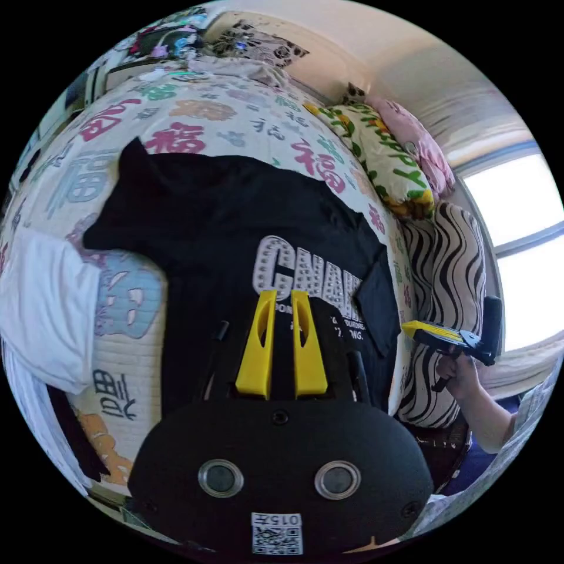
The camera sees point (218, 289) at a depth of 26.3 cm.
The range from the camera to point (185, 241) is 24.1 cm.
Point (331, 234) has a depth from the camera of 43.6 cm.
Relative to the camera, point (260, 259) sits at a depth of 31.0 cm.
